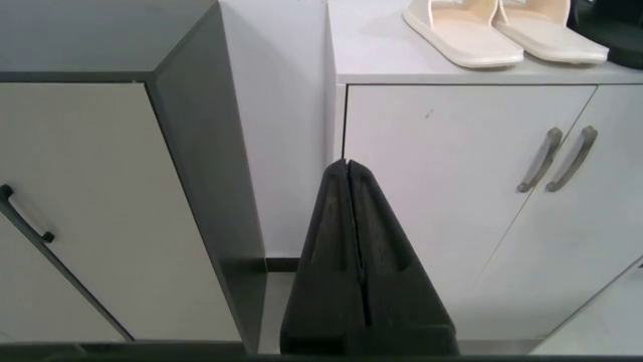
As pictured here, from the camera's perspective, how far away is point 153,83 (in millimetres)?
367

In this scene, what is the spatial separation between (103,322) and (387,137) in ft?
2.437

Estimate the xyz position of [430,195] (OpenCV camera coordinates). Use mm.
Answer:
(160, 16, 476)

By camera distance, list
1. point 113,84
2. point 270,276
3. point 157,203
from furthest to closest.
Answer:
point 270,276 → point 157,203 → point 113,84

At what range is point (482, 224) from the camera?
521 mm

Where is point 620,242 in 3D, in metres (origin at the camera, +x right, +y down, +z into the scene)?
(0.513, 0.099, 0.556)

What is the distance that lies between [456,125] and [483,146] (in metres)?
0.054

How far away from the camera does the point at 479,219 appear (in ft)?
1.683

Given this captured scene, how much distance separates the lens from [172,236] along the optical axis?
0.533 metres

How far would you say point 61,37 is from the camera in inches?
16.98

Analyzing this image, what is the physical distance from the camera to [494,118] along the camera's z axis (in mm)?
392

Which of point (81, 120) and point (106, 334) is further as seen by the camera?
point (106, 334)

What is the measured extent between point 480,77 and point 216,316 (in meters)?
0.674

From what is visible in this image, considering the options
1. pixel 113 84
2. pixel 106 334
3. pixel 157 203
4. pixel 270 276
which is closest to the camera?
pixel 113 84

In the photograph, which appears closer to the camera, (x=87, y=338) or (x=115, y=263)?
(x=115, y=263)

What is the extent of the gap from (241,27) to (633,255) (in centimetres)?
81.8

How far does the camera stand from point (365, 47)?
1.331 ft

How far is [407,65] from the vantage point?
1.212ft

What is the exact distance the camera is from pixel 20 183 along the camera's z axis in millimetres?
453

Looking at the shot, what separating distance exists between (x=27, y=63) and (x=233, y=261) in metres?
0.466

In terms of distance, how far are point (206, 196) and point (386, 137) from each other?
0.300 m

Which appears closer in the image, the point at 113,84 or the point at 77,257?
the point at 113,84

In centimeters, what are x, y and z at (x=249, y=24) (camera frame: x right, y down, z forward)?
(-13.0, -29.3, 59.9)
